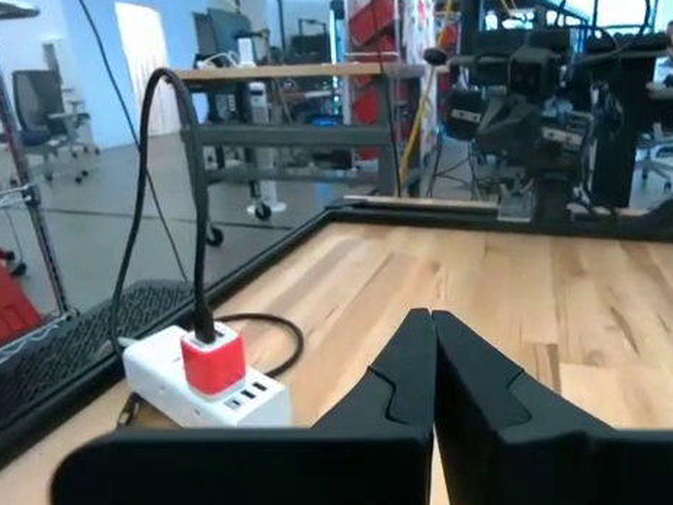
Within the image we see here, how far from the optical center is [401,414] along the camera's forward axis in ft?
0.196

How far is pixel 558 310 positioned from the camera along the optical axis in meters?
0.442

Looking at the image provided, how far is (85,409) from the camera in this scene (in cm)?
37.7

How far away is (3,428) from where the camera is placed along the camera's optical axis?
345mm

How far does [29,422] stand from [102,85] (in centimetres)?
517.9

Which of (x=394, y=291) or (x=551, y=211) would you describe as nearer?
(x=394, y=291)

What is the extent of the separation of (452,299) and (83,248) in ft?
8.648

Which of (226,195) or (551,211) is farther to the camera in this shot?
(226,195)

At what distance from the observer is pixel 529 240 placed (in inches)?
23.96

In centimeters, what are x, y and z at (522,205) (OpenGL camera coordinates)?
(26.7, 6.7, -64.9)

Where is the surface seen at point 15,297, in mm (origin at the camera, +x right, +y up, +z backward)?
(-761, -108, -1215)

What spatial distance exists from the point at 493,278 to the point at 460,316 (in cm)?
9.5

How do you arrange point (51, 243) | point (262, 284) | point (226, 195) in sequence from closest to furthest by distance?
1. point (262, 284)
2. point (51, 243)
3. point (226, 195)

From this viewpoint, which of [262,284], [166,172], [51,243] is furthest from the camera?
[166,172]

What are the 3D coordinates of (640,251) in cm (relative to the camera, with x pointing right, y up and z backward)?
(38.3, 0.2, -55.1)

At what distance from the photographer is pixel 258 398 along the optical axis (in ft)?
1.036

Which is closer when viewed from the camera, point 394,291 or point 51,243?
point 394,291

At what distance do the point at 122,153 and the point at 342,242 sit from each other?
4880 mm

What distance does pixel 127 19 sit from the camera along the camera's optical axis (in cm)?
449.1

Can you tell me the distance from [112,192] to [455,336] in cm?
393.1

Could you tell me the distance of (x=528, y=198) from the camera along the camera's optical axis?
644 mm

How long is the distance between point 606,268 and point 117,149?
5306 mm

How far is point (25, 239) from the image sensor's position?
2.911 meters
